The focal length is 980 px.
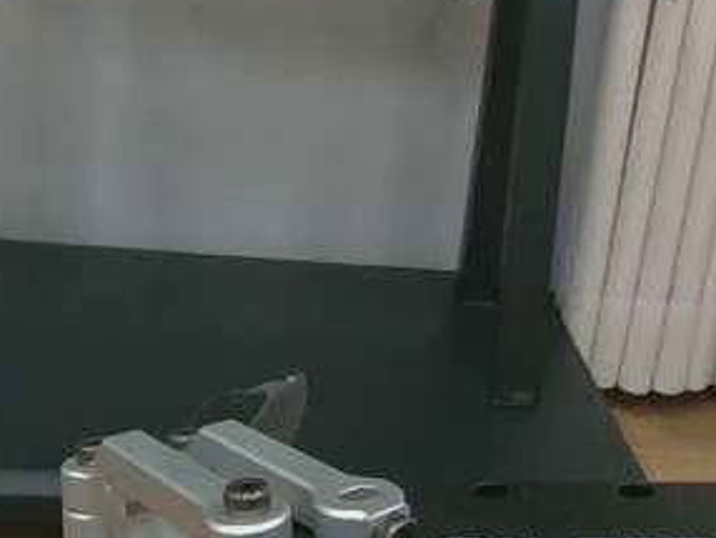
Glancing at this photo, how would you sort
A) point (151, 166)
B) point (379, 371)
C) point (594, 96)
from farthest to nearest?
point (151, 166), point (594, 96), point (379, 371)

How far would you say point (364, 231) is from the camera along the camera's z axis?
3.663ft

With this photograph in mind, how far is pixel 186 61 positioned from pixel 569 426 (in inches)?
21.71

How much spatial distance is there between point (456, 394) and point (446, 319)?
15.0cm

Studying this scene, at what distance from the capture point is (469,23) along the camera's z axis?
103.0 cm

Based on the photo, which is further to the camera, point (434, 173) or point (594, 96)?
point (434, 173)

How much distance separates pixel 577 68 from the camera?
1.001 metres

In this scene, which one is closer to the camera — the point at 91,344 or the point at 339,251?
the point at 91,344

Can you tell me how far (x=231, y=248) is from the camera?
1125 mm

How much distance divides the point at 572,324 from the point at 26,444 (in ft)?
1.707

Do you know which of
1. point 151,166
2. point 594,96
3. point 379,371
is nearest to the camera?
point 379,371

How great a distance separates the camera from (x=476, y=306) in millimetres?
1016

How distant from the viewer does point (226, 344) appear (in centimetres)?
90.1

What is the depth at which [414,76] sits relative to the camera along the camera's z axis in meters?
1.052

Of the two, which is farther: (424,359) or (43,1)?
(43,1)

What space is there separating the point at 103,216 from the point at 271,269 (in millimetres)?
198

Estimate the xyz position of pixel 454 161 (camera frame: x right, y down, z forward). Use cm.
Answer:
(10.8, -12.0, 108.6)

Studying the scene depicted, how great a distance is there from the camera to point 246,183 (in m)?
1.097

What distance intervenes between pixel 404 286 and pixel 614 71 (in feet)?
1.045

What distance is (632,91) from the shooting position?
909mm

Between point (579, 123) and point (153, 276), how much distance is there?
463 mm

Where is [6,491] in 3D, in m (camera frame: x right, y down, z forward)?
(-0.228, 0.144, 0.696)

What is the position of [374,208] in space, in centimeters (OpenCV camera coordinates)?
(2.0, -6.8, 110.7)
